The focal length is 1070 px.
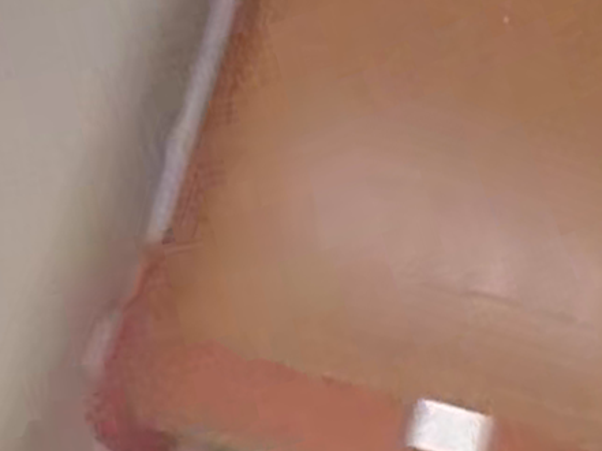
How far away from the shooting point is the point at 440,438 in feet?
1.970

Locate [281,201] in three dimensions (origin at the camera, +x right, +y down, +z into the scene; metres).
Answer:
(-0.016, -0.019, 0.840)

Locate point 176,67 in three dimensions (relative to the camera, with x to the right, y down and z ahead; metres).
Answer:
(-0.086, -0.109, 0.730)

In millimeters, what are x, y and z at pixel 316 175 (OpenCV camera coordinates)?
(11, -39, 819)

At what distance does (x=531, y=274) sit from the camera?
94.9cm

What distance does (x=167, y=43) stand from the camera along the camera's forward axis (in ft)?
2.334

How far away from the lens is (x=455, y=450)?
596 mm

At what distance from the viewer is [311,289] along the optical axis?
0.911 m

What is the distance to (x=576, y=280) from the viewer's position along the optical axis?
914 millimetres

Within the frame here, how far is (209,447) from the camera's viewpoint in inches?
24.06

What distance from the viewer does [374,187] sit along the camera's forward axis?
2.770ft

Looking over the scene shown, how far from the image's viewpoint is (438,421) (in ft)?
1.970
